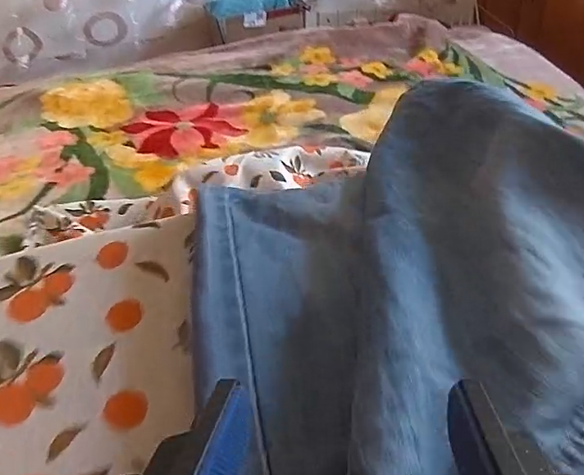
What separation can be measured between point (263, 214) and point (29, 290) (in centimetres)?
14.2

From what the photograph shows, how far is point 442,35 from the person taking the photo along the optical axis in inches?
48.24

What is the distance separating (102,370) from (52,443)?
4.3cm

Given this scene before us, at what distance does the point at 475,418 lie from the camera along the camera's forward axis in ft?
0.290

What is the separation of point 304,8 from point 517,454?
177.7cm

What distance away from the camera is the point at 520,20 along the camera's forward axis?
172.3 centimetres

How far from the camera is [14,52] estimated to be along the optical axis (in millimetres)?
1595

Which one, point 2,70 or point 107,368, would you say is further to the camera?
point 2,70

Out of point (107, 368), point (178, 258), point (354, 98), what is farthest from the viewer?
point (354, 98)

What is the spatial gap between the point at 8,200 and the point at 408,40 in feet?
3.199

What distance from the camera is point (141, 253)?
0.279m

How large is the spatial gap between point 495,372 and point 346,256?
101 millimetres

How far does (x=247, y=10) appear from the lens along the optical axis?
5.418 ft

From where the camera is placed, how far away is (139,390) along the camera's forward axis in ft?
0.699

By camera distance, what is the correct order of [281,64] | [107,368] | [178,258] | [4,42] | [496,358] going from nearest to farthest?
[496,358]
[107,368]
[178,258]
[281,64]
[4,42]

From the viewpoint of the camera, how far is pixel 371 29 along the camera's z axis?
1.222 metres

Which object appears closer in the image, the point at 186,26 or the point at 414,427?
the point at 414,427

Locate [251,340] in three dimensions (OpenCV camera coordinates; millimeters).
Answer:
(-17, 42, 206)

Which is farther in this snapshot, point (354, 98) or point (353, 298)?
point (354, 98)

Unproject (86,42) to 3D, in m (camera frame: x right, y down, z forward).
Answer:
(-0.768, -0.721, 1.668)

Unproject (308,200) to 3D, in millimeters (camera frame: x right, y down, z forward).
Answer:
(9, -21, 291)

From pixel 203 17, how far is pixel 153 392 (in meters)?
1.791

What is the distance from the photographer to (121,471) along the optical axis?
18.3 centimetres
